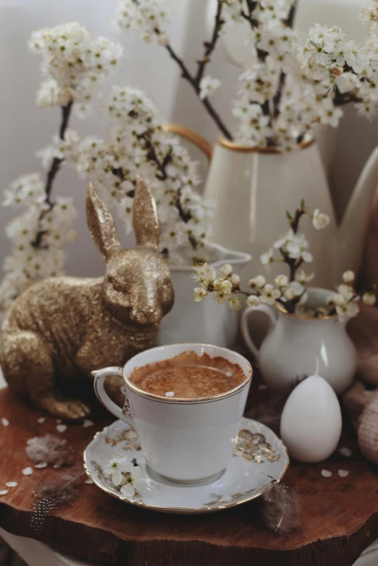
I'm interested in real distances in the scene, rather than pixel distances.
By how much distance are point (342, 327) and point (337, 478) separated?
18 cm

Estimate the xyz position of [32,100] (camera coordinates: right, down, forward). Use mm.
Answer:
(-252, -294, 1037)

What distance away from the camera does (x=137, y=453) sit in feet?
2.14

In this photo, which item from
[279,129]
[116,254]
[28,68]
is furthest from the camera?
[28,68]

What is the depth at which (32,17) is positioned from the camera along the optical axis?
989 mm

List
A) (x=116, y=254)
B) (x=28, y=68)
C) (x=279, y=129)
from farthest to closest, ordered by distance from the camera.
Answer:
1. (x=28, y=68)
2. (x=279, y=129)
3. (x=116, y=254)

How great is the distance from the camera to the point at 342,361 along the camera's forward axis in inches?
28.6

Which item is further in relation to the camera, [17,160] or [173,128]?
[17,160]

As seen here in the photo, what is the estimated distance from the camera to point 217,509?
56cm

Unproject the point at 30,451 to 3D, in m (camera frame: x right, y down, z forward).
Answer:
(-0.16, 0.17, 0.66)

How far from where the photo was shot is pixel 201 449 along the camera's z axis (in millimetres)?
579

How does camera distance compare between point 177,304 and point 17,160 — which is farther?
point 17,160

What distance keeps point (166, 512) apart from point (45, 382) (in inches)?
9.3

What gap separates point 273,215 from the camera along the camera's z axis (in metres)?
0.83

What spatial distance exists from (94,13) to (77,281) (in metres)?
0.53

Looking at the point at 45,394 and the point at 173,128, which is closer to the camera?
the point at 45,394

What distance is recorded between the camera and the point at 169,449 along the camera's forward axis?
581 millimetres

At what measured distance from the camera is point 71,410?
0.73m

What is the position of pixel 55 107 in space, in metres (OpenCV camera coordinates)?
(-0.22, -0.29, 1.06)

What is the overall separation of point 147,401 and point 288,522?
0.16m

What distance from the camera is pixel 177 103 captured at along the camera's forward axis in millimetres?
1176

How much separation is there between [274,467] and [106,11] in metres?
0.79

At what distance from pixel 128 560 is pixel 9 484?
0.15 metres
